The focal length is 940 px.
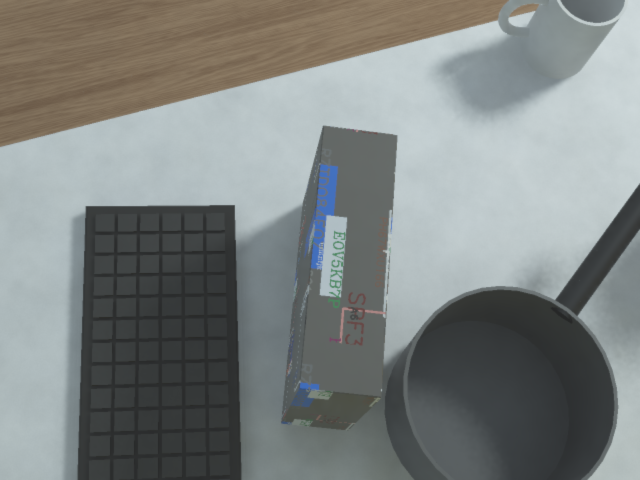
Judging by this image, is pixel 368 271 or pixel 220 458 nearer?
pixel 368 271

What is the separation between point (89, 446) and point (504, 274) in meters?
0.39

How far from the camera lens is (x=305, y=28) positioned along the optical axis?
1.84 metres

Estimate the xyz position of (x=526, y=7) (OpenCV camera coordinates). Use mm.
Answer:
(422, -475, 1919)

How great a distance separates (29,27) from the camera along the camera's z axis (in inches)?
69.94

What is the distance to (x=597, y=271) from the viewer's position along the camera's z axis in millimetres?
757

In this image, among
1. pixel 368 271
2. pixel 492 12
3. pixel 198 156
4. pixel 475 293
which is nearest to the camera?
pixel 368 271

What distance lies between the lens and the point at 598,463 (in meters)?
0.71

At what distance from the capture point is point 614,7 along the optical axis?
2.879 feet

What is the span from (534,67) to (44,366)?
21.30 inches

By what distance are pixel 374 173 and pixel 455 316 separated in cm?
17.8

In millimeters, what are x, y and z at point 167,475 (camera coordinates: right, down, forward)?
(-122, 188, 749)

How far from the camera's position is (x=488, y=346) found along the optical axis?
0.83 metres

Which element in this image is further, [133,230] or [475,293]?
[133,230]

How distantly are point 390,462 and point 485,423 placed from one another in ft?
0.29

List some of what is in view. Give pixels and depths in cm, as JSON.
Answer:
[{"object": "mug", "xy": [562, 33], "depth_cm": 86.5}, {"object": "box", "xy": [341, 281], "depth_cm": 66.6}]

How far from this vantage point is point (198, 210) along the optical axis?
829mm

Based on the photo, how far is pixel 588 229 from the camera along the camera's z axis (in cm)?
88.2
